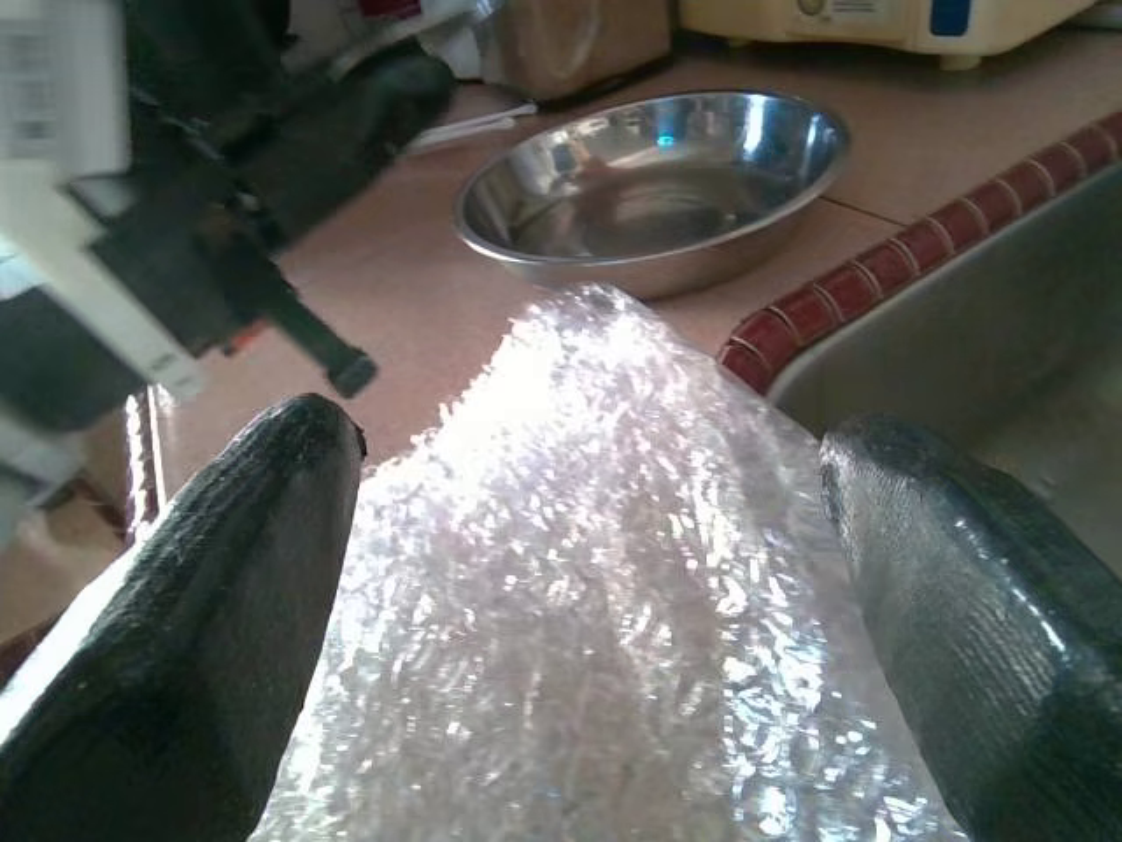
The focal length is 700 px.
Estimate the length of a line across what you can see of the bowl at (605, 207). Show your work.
Real span ≈ 15.1 cm
Edges: (461, 236), (844, 160)
Span in the image = √((844 - 461)² + (236 - 160)²) = 390 px
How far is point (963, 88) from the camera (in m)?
0.35
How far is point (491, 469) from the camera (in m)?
0.19
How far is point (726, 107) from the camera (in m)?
0.32
